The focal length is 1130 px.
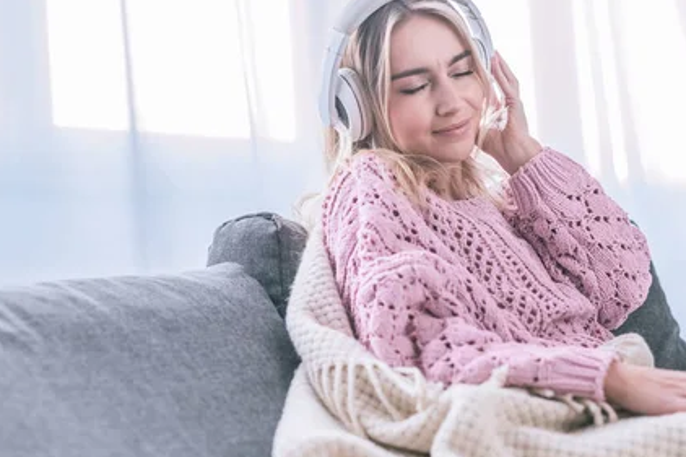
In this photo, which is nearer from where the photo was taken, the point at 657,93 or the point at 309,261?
the point at 309,261

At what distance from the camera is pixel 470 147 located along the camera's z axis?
1523mm

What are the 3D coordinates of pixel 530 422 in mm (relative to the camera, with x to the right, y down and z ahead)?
(176, 182, 1061)

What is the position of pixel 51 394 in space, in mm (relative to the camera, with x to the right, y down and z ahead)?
(-249, 142, 978)

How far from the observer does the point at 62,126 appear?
1.59 metres

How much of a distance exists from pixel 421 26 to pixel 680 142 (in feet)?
3.73

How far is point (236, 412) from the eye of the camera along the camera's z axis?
1.12 m

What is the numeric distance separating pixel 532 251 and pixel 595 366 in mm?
438

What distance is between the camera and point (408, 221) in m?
1.28

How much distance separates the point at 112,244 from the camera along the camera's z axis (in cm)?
163

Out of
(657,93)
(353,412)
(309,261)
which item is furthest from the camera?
(657,93)

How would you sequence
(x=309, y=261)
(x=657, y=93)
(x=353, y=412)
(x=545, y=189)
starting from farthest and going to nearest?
1. (x=657, y=93)
2. (x=545, y=189)
3. (x=309, y=261)
4. (x=353, y=412)

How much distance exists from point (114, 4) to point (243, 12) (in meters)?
0.23

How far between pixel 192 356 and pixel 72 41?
658mm

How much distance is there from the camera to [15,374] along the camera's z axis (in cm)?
97

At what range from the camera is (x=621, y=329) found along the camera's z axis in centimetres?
162

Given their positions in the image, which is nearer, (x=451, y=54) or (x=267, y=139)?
(x=451, y=54)

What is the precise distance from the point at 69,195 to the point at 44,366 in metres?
0.61

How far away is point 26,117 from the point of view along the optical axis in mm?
1549

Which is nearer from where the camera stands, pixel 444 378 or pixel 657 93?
pixel 444 378

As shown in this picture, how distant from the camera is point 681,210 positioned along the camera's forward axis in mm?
2416

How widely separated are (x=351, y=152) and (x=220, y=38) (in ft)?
1.30

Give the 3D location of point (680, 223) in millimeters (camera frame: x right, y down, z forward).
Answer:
(725, -10, 2415)
